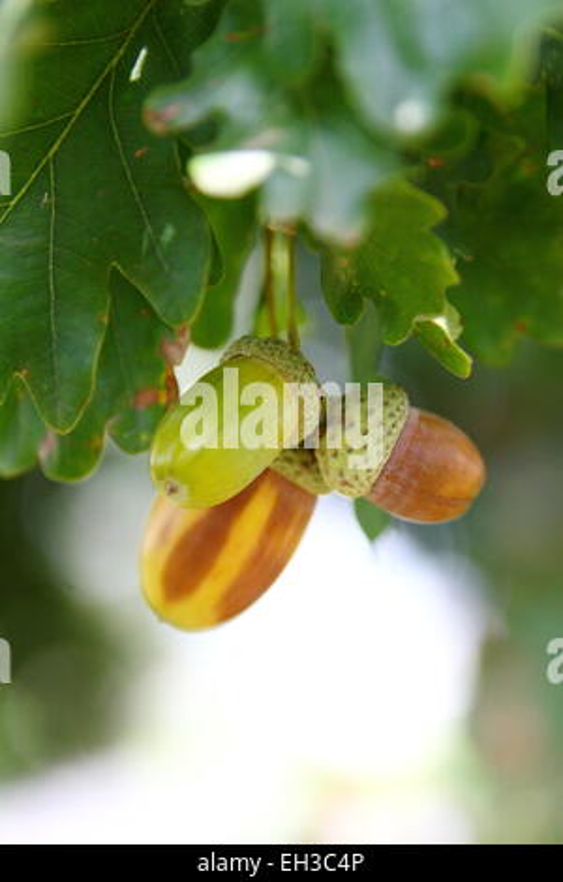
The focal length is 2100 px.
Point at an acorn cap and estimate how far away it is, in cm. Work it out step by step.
Location: (349, 456)
Endpoints: (333, 488), (402, 389)
Span in the image = √((402 - 333)² + (488 - 389)²) = 121 px
Physical span ≈ 1.8 cm
Distance from the camera = focal length · physical span / span in the image = 2100 · 1.8 / 121 = 31.2 cm
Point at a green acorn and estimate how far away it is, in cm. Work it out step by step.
Location: (229, 421)
Endpoints: (162, 492), (303, 357)
Span in the image = √((303 - 162)² + (492 - 357)²) = 195 px
Physical span ≈ 2.7 cm
Distance from the camera = focal length · physical span / span in the image = 2100 · 2.7 / 195 = 29.1 cm
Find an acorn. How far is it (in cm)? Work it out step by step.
Location: (408, 464)
Endpoints: (319, 447), (485, 477)
Span in the image = √((485 - 319)² + (477 - 447)²) = 169 px
Physical span ≈ 2.6 cm
Distance from the camera = focal length · physical span / span in the image = 2100 · 2.6 / 169 = 32.3 cm
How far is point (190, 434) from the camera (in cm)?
28.9
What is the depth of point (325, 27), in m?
0.234
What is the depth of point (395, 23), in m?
0.228
